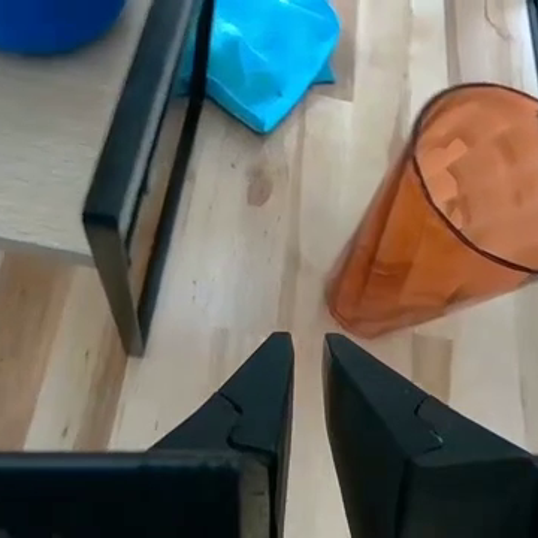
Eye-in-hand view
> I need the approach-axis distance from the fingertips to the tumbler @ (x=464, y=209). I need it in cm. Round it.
16
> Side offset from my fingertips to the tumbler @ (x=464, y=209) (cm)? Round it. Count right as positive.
+9
